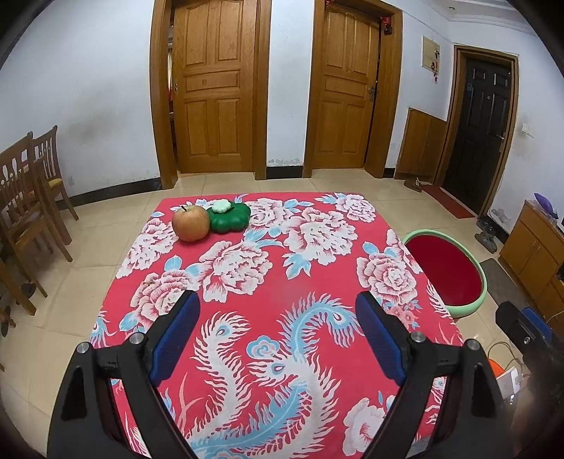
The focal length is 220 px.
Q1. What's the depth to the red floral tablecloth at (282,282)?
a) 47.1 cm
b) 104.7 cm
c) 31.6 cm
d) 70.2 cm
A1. c)

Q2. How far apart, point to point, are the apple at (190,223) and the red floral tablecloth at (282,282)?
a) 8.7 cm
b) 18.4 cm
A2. b)

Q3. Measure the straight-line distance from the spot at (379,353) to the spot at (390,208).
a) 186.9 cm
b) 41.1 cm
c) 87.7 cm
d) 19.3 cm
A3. a)

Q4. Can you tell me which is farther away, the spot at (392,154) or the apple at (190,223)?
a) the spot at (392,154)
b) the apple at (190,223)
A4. a)

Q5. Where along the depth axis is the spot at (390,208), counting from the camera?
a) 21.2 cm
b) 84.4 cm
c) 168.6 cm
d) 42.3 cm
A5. c)

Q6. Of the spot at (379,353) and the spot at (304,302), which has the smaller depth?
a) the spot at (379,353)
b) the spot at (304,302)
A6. a)

